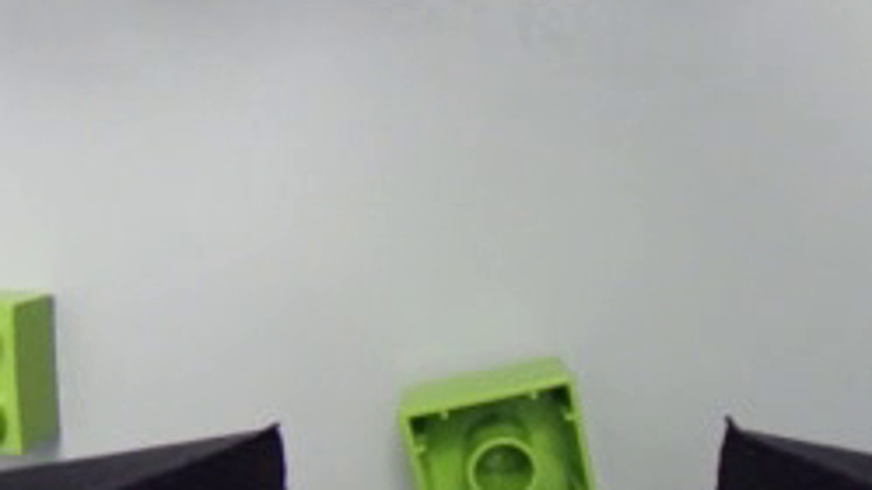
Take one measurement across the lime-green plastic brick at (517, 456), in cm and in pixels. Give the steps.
Actual size: about 3.2 cm
Opposite edges: (416, 479), (583, 442)
Apparent size = sqrt((583 - 416)^2 + (479 - 442)^2) = 171 px
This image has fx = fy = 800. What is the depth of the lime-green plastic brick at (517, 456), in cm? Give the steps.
Distance = focal length * actual size / apparent size = 800 * 3.2 / 171 = 15.0 cm
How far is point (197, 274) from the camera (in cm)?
15.5
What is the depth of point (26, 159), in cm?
15.1
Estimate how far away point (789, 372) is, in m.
0.164
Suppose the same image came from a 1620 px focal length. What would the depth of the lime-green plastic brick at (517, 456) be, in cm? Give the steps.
Distance = focal length * actual size / apparent size = 1620 * 3.2 / 171 = 30.3 cm
